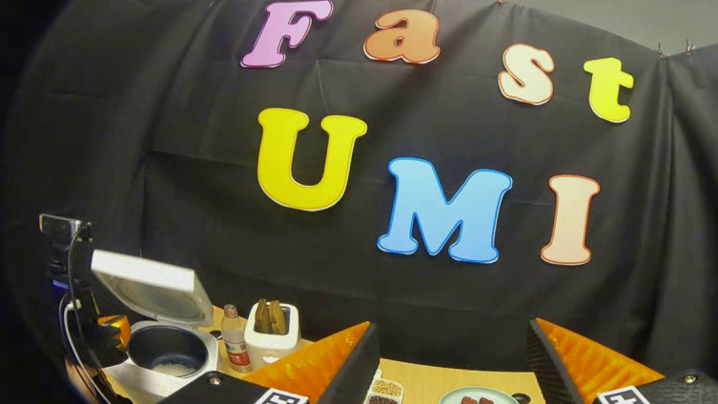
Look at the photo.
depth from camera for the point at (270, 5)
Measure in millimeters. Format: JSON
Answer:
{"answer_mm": 879}
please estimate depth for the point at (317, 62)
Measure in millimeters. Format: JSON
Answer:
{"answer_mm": 846}
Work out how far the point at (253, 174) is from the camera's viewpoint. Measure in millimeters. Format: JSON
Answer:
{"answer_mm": 883}
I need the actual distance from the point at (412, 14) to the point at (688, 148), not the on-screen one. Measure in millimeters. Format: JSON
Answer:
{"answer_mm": 1055}
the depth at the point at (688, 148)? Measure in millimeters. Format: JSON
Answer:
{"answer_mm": 525}
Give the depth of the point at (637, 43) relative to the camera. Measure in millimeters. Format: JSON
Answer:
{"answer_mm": 669}
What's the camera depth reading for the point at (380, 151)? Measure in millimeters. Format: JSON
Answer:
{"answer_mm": 821}
